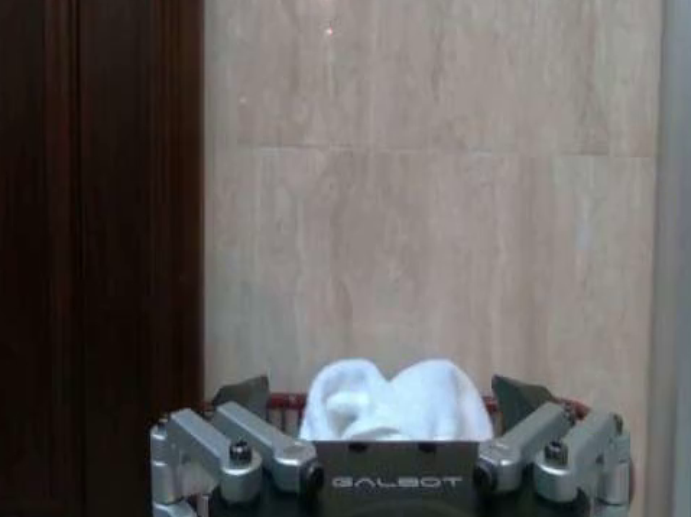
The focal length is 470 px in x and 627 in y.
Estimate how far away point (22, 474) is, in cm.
61.9
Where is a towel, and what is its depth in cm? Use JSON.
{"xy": [391, 399], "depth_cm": 41.2}
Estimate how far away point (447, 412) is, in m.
0.404
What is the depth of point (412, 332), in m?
0.525
